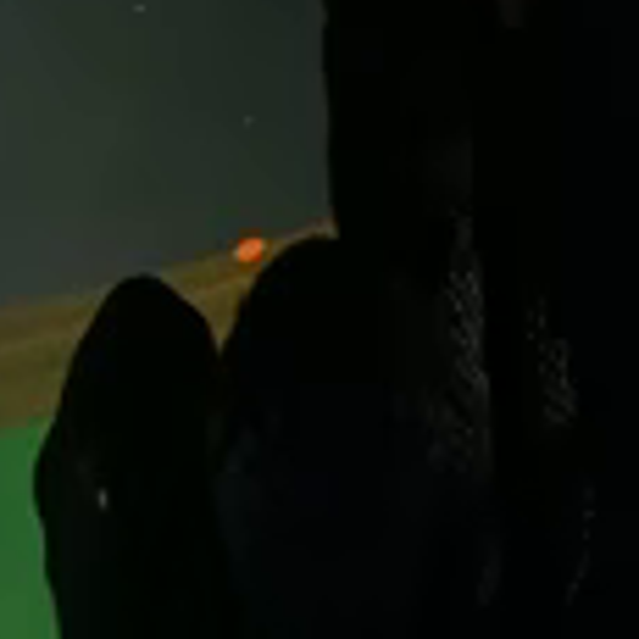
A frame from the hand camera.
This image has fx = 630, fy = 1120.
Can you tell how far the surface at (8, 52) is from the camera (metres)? I'd estimate 0.167 metres.
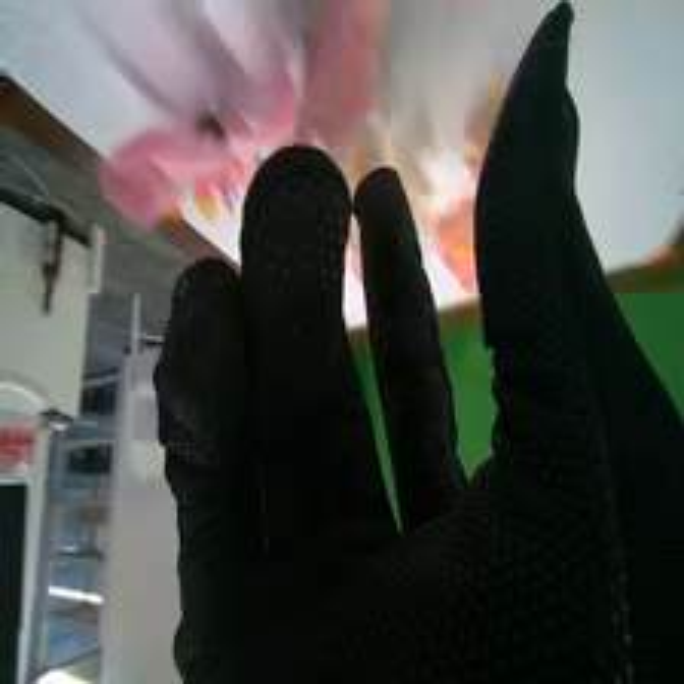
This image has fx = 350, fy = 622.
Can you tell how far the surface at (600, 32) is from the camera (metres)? I'd estimate 0.135 metres.
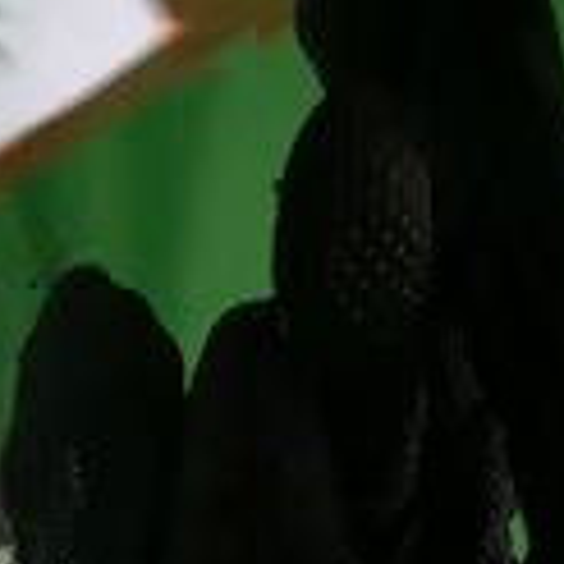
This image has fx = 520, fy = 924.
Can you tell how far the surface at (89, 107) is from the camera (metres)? I'd estimate 0.405 metres.
